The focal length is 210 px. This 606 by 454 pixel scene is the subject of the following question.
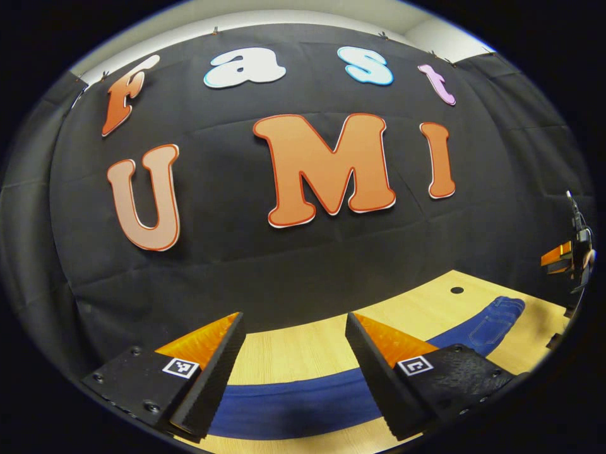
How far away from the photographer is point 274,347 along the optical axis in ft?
1.743

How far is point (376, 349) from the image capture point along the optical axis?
85 mm

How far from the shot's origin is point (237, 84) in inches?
15.76

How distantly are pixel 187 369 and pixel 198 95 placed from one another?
630 mm

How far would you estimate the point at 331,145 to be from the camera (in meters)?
0.486

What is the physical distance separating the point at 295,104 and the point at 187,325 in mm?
850

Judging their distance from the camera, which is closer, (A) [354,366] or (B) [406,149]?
(A) [354,366]

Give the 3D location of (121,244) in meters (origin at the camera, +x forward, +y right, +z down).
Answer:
(0.429, -0.552, 0.057)

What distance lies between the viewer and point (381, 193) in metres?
0.546

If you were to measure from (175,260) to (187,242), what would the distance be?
76 mm

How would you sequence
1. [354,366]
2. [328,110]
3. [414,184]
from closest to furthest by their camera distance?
[354,366] < [328,110] < [414,184]

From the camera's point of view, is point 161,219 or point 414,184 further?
point 414,184

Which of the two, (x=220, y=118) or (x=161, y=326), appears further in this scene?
(x=161, y=326)

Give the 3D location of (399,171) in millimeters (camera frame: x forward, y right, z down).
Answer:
(554, 299, -194)

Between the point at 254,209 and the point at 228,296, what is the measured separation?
0.303 metres

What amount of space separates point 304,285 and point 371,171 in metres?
0.422

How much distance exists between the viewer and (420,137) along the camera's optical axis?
54.7 cm

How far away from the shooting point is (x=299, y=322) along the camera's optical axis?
2.029ft

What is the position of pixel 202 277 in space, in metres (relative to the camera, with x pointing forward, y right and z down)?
(0.508, -0.284, 0.164)

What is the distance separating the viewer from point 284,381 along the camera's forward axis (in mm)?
365

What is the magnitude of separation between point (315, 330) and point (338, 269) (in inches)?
10.30

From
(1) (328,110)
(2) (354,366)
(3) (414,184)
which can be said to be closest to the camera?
(2) (354,366)

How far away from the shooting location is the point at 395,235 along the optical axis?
1.979 ft
